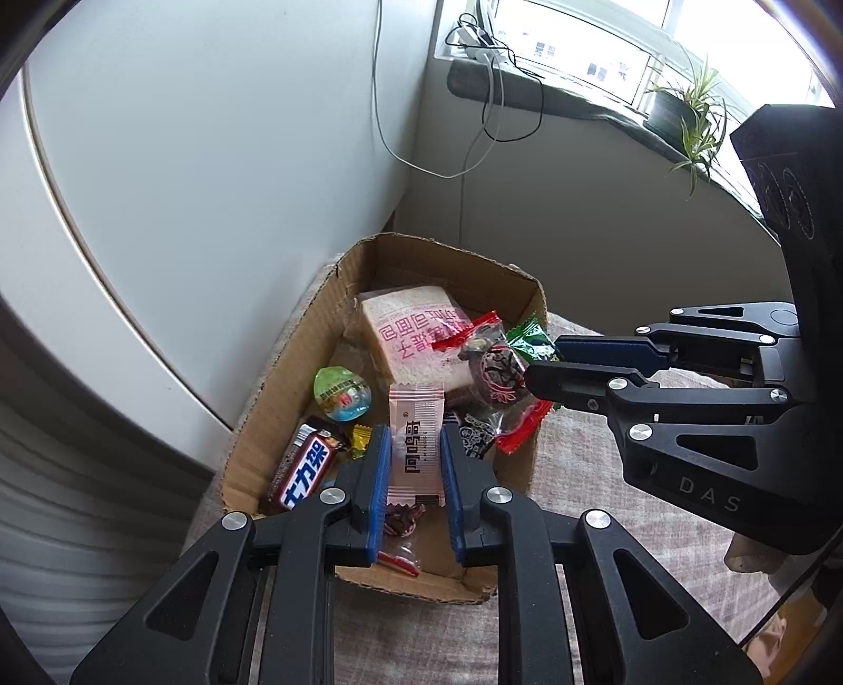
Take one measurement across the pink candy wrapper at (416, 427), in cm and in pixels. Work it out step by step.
Physical span ≈ 4.4 cm
Endpoints: (416, 386), (416, 504)
Span in pixels = 504 - 386 = 118 px
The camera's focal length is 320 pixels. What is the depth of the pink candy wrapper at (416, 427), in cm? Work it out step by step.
Distance = focal length · physical span / span in pixels = 320 · 4.4 / 118 = 11.9 cm
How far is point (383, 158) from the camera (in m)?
0.43
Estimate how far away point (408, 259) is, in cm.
29.7
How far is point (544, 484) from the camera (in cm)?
23.4
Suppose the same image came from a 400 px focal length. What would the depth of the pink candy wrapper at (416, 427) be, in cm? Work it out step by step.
Distance = focal length · physical span / span in pixels = 400 · 4.4 / 118 = 14.9 cm
